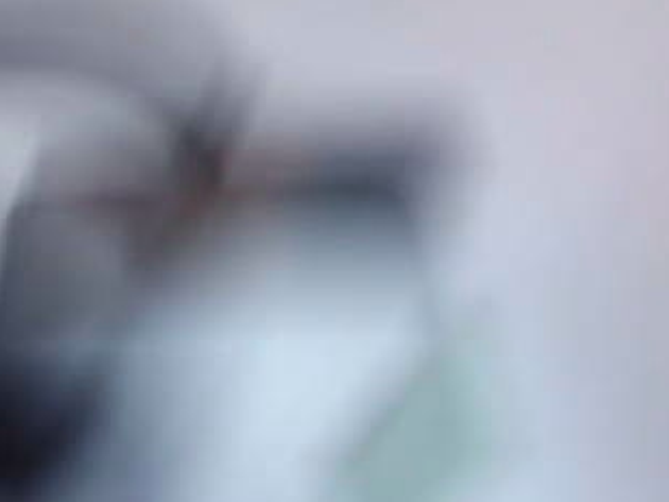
- Depth reading at the point at (535, 245)?
- 18.7 cm
- Give me the depth of the point at (416, 219).
- 18.9 cm
- For this image, is the camera closer to the point at (505, 336) or not, when compared with the point at (336, 104)? Answer yes or no.
- yes
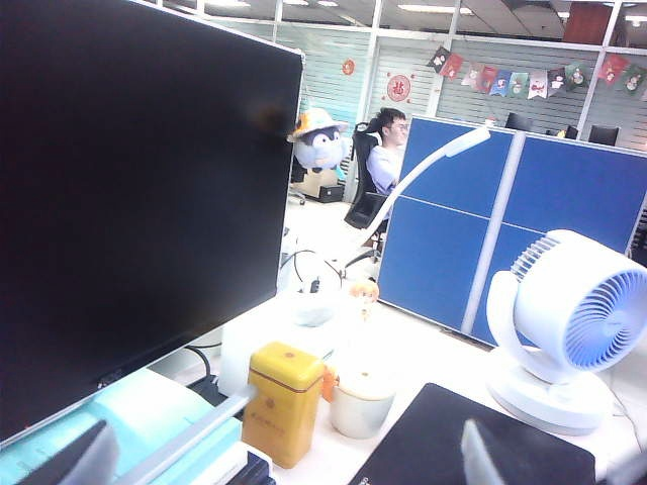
- Depth reading at the monitor seen at (122, 202)?
- 37.1 cm
- Give me the depth of the point at (192, 105).
- 40.9 cm
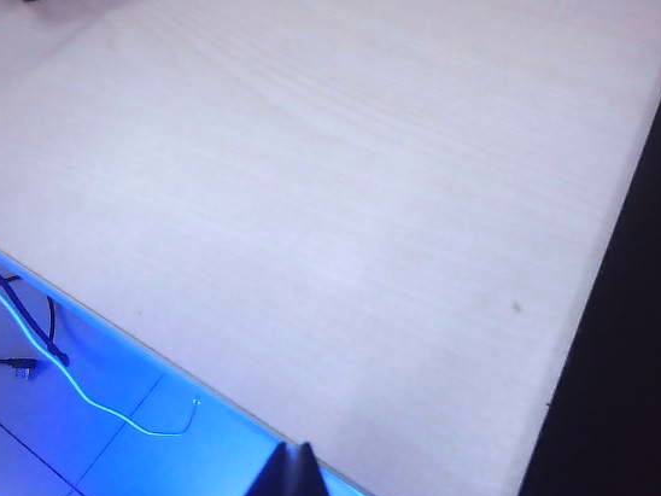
- Depth reading at the point at (372, 402)?
- 14.6 cm
- Give me the depth of the black mat seen at (650, 305).
- 14.9 cm
